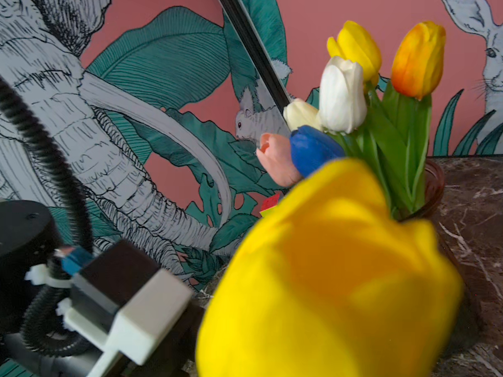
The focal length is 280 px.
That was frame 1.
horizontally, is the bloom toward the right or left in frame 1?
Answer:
Right
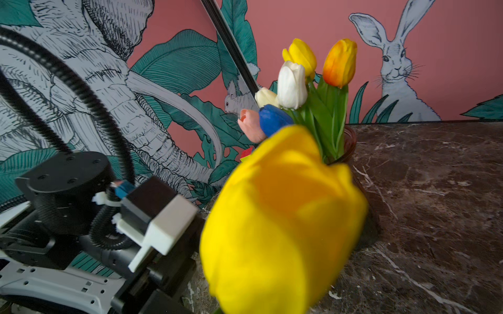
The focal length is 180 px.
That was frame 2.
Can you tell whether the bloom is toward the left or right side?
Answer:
Right
